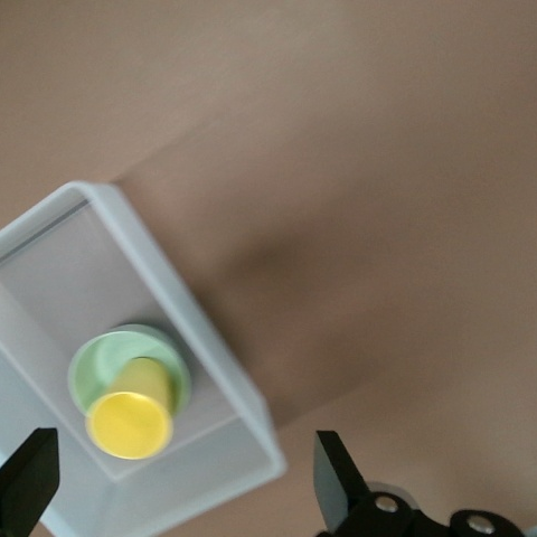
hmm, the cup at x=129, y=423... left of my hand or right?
left
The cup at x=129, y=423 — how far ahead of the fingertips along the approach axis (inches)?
9.1 inches
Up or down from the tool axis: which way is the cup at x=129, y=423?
down
